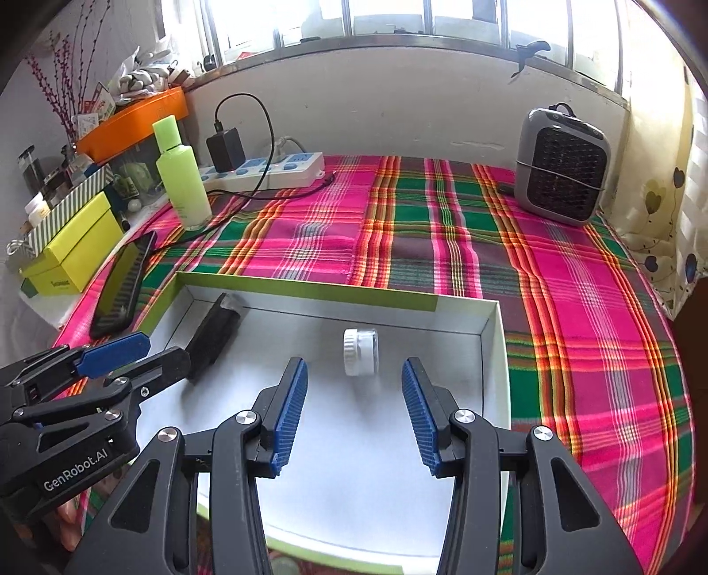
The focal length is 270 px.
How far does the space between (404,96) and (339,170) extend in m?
0.204

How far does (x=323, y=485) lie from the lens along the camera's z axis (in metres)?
0.119

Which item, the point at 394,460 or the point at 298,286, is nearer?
the point at 394,460

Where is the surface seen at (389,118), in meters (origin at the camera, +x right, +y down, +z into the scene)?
(0.068, -0.325, 0.417)

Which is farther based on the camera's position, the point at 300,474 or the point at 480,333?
the point at 480,333

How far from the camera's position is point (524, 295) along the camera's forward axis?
7.48 inches

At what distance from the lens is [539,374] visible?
145 millimetres

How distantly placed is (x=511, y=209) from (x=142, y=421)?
0.422 metres

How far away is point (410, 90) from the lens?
369 mm

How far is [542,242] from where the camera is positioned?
23.4cm

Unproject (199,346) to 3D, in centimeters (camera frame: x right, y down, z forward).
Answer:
(-10.4, 3.4, 16.3)

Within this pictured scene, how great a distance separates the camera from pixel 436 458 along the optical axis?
66mm

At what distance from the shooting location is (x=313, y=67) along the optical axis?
1.182 feet

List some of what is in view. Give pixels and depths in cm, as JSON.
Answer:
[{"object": "power strip", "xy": [274, 170], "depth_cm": 33.8}, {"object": "green bottle", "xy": [181, 173], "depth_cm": 25.2}, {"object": "small white jar", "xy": [361, 351], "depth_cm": 14.4}, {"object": "small grey fan heater", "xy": [562, 173], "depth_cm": 20.9}, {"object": "black phone", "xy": [121, 285], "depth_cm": 23.5}]

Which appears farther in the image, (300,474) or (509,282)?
(509,282)

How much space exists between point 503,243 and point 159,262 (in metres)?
0.383

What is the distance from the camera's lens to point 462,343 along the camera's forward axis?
16.7 cm

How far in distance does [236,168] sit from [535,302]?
43.3 cm
